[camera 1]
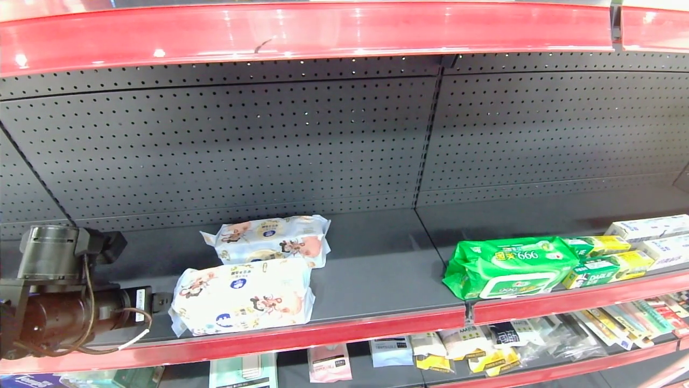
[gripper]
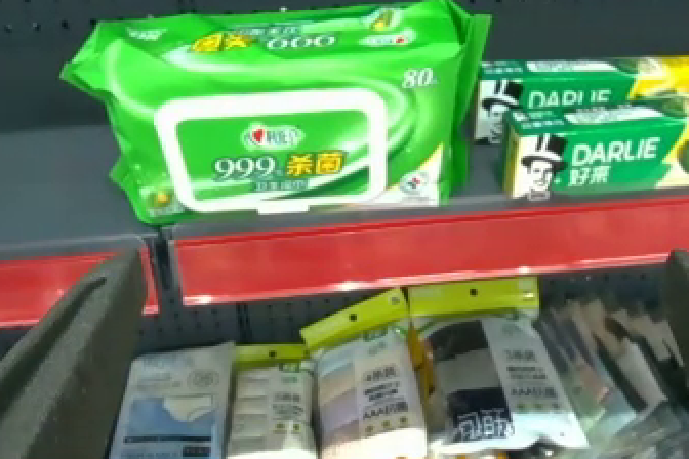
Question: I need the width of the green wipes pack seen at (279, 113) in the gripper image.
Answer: about 11.2 cm

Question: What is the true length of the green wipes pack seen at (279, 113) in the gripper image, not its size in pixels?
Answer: about 19.9 cm

